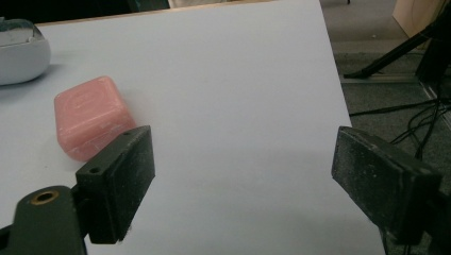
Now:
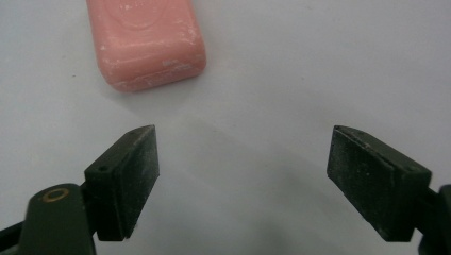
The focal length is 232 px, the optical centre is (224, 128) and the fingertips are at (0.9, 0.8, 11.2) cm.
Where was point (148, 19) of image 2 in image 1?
[91, 107]
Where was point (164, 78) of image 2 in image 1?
[106, 139]
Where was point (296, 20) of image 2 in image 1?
[198, 90]
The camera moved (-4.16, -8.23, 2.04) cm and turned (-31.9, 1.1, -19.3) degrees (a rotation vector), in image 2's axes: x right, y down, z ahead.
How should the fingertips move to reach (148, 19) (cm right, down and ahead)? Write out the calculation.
In image 1: (91, 107)
Lens distortion: small
Corrected for the turn = (91, 107) rotated by (31.9, -1.1, 19.3) degrees = (86, -113)
Shift in y = -113 − 19 = -132 px
Pixels from centre = -113 − 128 = -241 px
Depth = (focal length × move down − pixels from centre × move ahead) / shift = (232 × (-8.23) − (-241) × 2.04) / (-132) = (-1909.36 − (-491.64)) / (-132) = -1417.72 / (-132) = 10.7 cm
Right of the camera = (x − centre x) × depth / focal length = (148 − 224) × 10.7 / 232 = -3.5 cm
Down from the camera = (y − centre y) × depth / focal length = (19 − 128) × 10.7 / 232 = -5.0 cm
Offset = (right, down, depth) − fingertips = (-3.5, -5.0, 10.7) − (0.9, 0.8, 11.2) = (-4.4, -5.8, -0.5) cm
Between the fingers? no
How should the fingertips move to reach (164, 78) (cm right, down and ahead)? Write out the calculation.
In image 1: (106, 139)
Lens distortion: small
Corrected for the turn = (106, 139) rotated by (31.9, -1.1, 19.3) degrees = (104, -53)
Shift in y = -53 − 78 = -131 px
Pixels from centre = -53 − 128 = -181 px
Depth = (focal length × move down − pixels from centre × move ahead) / shift = (232 × (-8.23) − (-181) × 2.04) / (-131) = (-1909.36 − (-369.24)) / (-131) = -1540.12 / (-131) = 11.8 cm
Right of the camera = (x − centre x) × depth / focal length = (164 − 224) × 11.8 / 232 = -3.1 cm
Down from the camera = (y − centre y) × depth / focal length = (78 − 128) × 11.8 / 232 = -2.5 cm
Offset = (right, down, depth) − fingertips = (-3.1, -2.5, 11.8) − (0.9, 0.8, 11.2) = (-4.0, -3.3, 0.6) cm
Between the fingers? no
